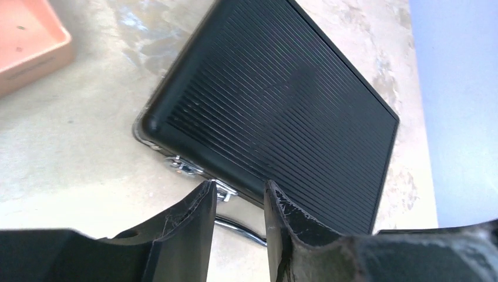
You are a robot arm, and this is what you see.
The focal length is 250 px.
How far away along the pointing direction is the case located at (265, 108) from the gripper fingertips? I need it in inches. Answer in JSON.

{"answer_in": 3.9}

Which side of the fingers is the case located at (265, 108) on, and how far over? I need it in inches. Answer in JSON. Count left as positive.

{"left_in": -0.8}

